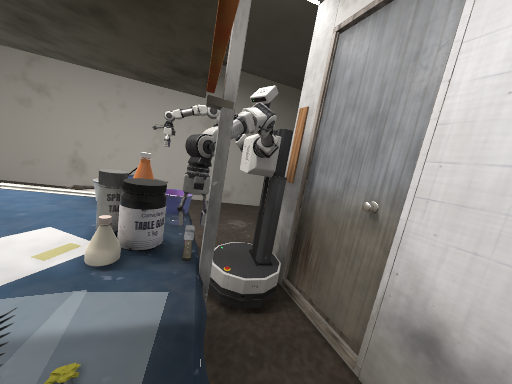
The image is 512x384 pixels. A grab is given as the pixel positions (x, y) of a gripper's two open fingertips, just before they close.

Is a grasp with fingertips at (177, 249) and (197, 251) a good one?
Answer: Yes

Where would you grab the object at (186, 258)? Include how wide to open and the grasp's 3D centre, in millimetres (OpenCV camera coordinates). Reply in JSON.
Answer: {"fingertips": [[179, 250], [195, 251]], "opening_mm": 42, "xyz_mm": [-196, 170, 553]}

